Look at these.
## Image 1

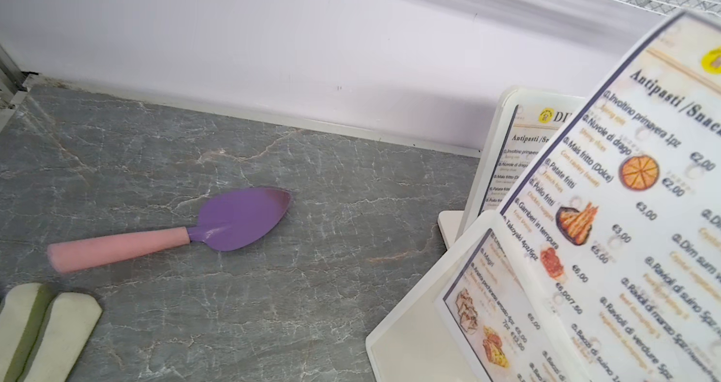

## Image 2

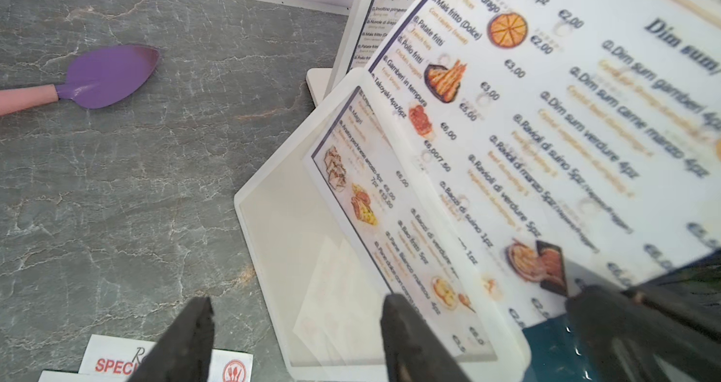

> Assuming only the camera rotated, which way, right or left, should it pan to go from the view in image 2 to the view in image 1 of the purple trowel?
Left
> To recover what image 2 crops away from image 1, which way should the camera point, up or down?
Up
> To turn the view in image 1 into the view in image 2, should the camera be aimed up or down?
Down
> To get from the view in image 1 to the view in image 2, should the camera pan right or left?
Right
